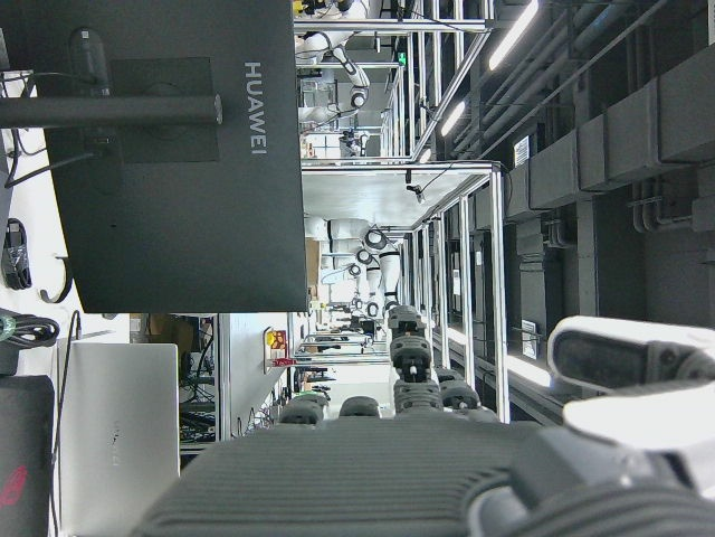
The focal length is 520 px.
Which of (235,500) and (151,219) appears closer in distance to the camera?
(235,500)

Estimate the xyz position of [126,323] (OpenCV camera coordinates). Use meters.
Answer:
(-0.477, 0.106, 1.064)

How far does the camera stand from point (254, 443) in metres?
0.101

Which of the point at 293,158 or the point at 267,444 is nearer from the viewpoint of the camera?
the point at 267,444

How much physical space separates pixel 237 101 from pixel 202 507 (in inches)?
25.03

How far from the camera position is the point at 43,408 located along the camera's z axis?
28.26 inches

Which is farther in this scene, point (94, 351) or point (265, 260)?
point (94, 351)

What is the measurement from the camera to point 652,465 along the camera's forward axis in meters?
0.072

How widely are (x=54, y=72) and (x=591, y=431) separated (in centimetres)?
75.8

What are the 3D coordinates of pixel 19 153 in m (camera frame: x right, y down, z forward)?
(-0.462, -0.161, 0.702)

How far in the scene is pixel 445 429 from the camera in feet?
0.350

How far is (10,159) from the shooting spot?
687mm

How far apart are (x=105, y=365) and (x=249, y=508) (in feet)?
2.779

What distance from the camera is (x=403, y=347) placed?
217 mm

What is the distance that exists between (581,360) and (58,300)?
84.1 cm

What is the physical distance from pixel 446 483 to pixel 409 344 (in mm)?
132

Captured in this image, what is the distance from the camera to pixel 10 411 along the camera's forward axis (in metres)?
0.657

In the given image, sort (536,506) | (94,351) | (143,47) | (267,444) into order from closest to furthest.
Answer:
(536,506) < (267,444) < (143,47) < (94,351)

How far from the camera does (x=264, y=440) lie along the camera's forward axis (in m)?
0.102

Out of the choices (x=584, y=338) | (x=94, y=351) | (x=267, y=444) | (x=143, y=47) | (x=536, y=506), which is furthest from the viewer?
(x=94, y=351)

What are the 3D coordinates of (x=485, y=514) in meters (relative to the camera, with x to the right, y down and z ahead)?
(0.018, 0.035, 0.075)

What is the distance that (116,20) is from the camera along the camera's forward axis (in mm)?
630

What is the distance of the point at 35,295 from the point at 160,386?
0.230 metres
